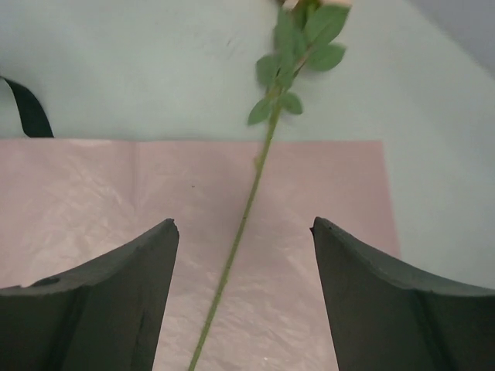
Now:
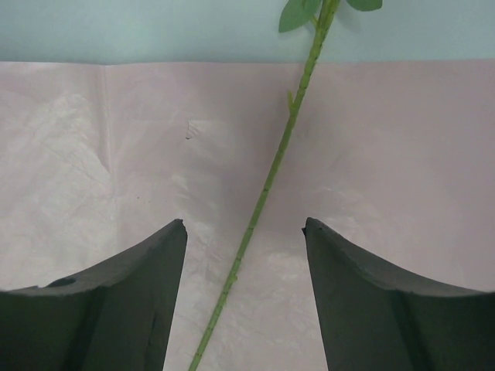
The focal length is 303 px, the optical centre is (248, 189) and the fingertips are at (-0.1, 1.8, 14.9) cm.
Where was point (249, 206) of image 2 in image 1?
[233, 230]
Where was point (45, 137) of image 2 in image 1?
[95, 187]
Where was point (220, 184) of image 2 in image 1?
[213, 216]
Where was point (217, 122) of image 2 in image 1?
[212, 176]
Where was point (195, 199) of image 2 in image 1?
[195, 226]
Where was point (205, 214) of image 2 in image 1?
[202, 236]
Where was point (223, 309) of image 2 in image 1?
[217, 308]
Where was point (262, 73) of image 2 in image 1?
[239, 147]
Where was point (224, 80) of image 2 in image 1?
[216, 151]
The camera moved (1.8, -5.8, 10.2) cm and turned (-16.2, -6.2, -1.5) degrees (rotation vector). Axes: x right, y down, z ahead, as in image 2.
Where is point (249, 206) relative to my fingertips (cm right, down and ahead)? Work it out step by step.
In image 1: (233, 230)
Lens distortion: small
Corrected for the turn = (233, 230) rotated by (16.2, 6.2, 1.5) degrees = (266, 144)
Parallax in y = 144 - 206 = -62 px
Pixels from centre = 144 - 189 = -45 px
Depth = (focal length × move down - pixels from centre × move ahead) / parallax = (303 × (-5.8) - (-45) × 10.2) / (-62) = (-1757.4 - (-459)) / (-62) = -1298.4 / (-62) = 20.9 cm
Right of the camera = (x - centre x) × depth / focal length = (249 - 248) × 20.9 / 303 = 0.1 cm
Down from the camera = (y - centre y) × depth / focal length = (206 - 189) × 20.9 / 303 = 1.2 cm
Offset = (right, down, depth) - fingertips = (0.1, 1.2, 20.9) - (-0.1, 1.8, 14.9) = (0.2, -0.6, 6.0) cm
Would closing now pinch that exact spot? no
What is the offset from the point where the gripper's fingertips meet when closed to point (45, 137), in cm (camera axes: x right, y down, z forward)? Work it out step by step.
In image 1: (95, 187)
Lens distortion: small
Corrected for the turn = (95, 187) rotated by (16.2, 6.2, 1.5) degrees = (130, 97)
Parallax in x = 130 - 45 = 85 px
Pixels from centre = 130 - 248 = -118 px
Depth = (focal length × move right - pixels from centre × move ahead) / parallax = (303 × 1.8 - (-118) × 10.2) / 85 = (545.4 - (-1203.6)) / 85 = 1749 / 85 = 20.6 cm
Right of the camera ≈ -14.0 cm
Down from the camera ≈ -3.5 cm
Offset = (right, down, depth) - fingertips = (-14.0, -3.5, 20.6) - (-0.1, 1.8, 14.9) = (-13.9, -5.3, 5.7) cm
Would closing now pinch that exact spot? no
